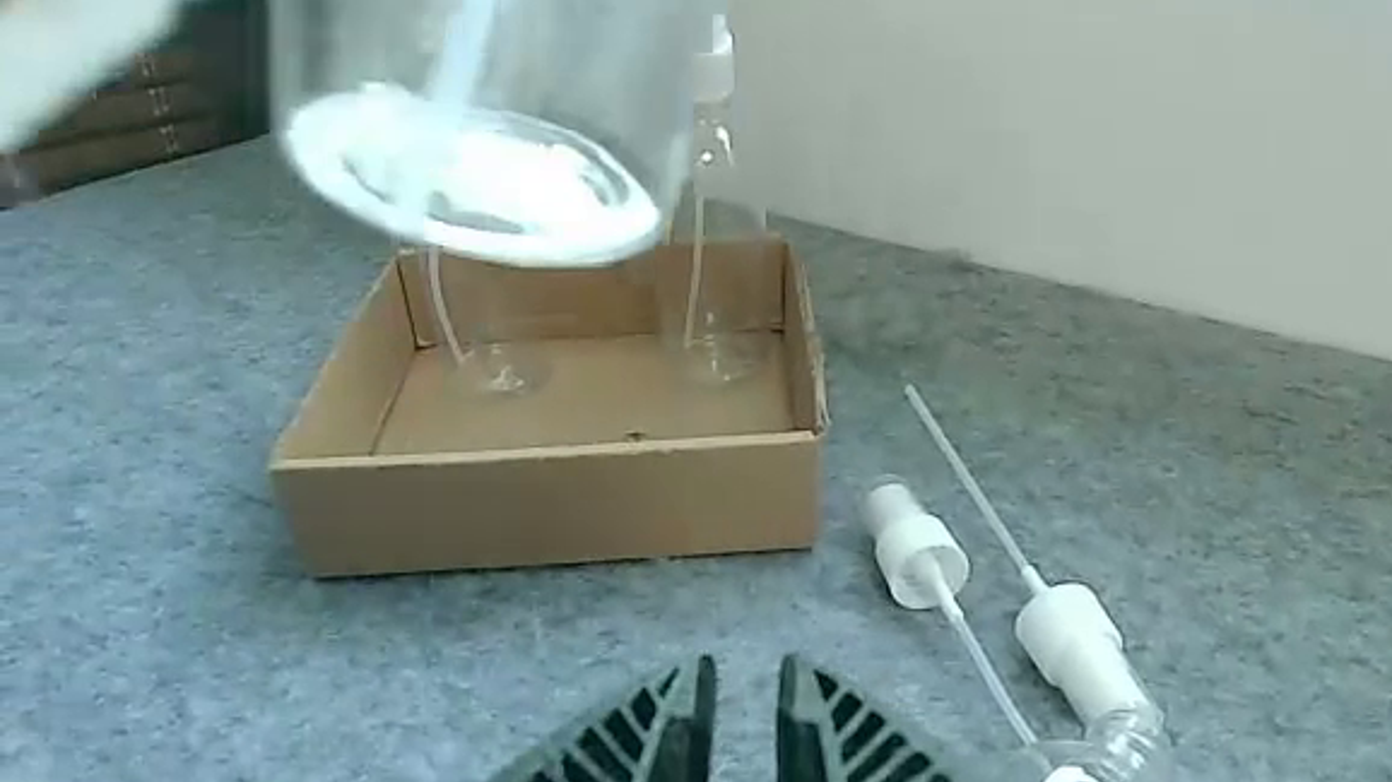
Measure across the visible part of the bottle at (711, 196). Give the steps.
Real size ≈ 12.1 cm
Edge pixels: (708, 49), (715, 383)
Size in the image = √((715 - 708)² + (383 - 49)²) = 334 px
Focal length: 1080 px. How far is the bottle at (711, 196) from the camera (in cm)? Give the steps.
Depth = focal length · real size / size in the image = 1080 · 12.1 / 334 = 39.1 cm
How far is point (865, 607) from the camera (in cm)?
30.7
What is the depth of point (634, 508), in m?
0.311
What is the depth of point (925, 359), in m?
0.423
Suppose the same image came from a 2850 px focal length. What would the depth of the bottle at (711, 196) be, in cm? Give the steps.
Depth = focal length · real size / size in the image = 2850 · 12.1 / 334 = 103.2 cm
